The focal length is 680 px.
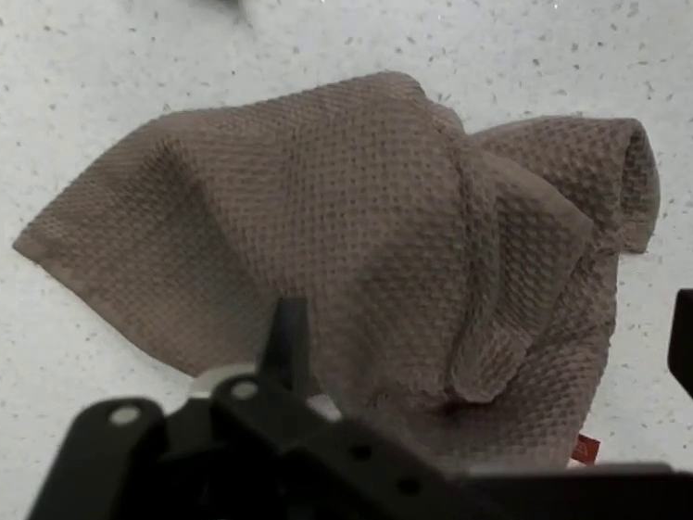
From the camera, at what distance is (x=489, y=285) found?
0.26 metres

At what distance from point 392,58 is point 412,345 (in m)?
0.12

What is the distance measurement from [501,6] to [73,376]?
10.64 inches

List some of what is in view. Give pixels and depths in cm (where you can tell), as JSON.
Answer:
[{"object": "small red tag", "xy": [584, 450]}, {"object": "crumpled brown waffle-weave cloth towel", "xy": [358, 224], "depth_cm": 24.8}]

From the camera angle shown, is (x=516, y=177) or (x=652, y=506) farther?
(x=516, y=177)

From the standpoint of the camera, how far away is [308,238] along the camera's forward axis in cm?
25.3

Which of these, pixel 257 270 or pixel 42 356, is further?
pixel 42 356

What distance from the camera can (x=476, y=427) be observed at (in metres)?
0.29

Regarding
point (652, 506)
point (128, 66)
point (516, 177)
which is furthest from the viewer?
point (128, 66)

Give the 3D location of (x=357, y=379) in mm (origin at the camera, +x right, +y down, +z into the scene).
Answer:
(4, 46, 264)

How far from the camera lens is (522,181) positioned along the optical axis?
0.814ft

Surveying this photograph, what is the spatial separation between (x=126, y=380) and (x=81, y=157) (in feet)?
0.38

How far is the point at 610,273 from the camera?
10.83 inches

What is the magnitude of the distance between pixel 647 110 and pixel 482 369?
4.91 inches

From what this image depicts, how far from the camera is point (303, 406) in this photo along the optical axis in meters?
0.11

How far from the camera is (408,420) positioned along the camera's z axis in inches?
11.41

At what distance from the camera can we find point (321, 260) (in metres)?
0.25

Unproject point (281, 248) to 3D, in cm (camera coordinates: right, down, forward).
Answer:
(-2.4, -0.4, 25.6)
